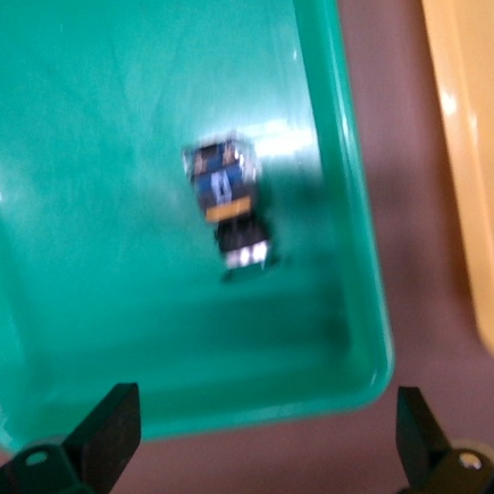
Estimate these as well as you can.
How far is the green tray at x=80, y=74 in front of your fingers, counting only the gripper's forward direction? Approx. 10.7 cm.
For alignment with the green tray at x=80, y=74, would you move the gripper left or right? Left.
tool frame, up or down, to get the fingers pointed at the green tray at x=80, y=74 Up.
